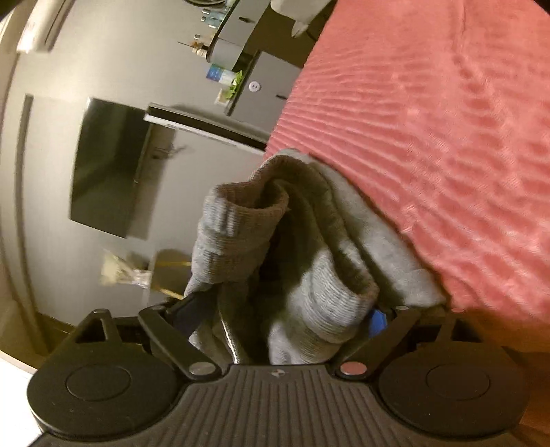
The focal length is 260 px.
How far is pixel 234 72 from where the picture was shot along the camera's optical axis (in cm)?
138.8

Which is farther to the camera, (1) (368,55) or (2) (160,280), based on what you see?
(2) (160,280)

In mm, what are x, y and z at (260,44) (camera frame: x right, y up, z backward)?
(-107, 1053, -1128)

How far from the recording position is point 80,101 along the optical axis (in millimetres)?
1227

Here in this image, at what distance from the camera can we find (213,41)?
3.517 ft

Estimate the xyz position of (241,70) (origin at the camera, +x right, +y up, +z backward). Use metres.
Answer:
(-0.229, 0.985, -1.296)

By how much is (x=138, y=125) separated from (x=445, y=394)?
1.903m

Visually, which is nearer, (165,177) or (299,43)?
(299,43)

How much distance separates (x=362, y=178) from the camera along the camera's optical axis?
0.782ft

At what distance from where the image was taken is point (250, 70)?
3.833ft

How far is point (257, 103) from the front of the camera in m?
1.270

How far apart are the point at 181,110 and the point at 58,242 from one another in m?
1.608

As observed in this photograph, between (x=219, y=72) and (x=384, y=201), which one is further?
(x=219, y=72)

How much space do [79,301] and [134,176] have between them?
61.32 inches

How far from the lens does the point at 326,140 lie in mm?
323

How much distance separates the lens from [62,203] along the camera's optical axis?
5.043 ft

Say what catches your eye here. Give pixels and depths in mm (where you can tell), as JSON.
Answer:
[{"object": "bedspread", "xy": [430, 138]}, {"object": "wall TV", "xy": [107, 169], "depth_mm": 1518}, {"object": "sweatpants", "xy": [316, 275]}]

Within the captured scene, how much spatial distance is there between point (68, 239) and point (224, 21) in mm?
2065
